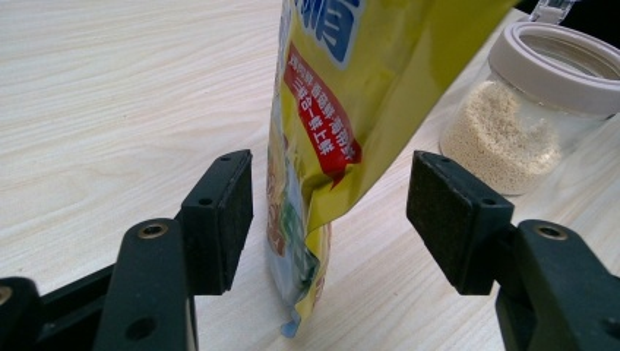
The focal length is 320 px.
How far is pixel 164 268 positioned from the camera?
0.198ft

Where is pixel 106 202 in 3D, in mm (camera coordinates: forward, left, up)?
(186, 120, -16)

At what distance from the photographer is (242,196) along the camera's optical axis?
9.2 centimetres

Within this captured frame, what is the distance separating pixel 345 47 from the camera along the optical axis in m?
0.061

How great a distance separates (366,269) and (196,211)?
0.131 meters

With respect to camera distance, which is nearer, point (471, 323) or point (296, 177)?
point (296, 177)

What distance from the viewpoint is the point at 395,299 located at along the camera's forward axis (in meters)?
0.172

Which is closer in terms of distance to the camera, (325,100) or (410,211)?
(325,100)

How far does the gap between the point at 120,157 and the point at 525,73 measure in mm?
253

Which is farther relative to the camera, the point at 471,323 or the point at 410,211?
the point at 471,323

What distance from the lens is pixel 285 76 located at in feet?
0.290

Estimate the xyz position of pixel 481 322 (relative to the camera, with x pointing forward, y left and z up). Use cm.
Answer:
(17.0, -9.3, -7.9)

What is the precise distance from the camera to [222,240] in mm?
76

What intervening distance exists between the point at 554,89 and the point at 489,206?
141 mm

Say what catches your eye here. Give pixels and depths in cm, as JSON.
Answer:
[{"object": "pouch", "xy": [329, 110], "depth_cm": 7.2}]

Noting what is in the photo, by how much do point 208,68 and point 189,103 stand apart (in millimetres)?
53

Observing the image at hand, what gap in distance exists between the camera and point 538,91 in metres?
0.175

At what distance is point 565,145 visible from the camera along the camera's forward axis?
0.196 meters
